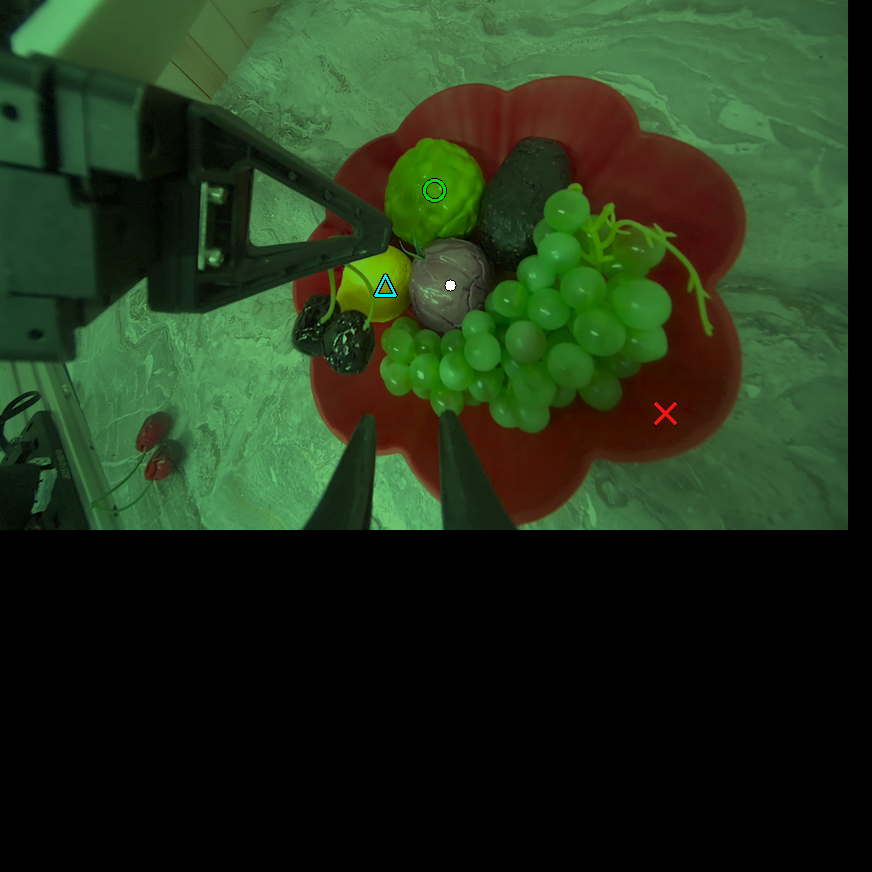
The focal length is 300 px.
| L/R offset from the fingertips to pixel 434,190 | Right: 2.0cm. |
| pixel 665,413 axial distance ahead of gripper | 2.1cm. |
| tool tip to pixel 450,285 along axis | 8.5cm. |
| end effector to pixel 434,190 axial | 11.7cm. |
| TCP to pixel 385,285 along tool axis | 10.4cm. |
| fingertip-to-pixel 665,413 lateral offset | Right: 11.2cm. |
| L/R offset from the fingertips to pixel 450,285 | Right: 2.9cm. |
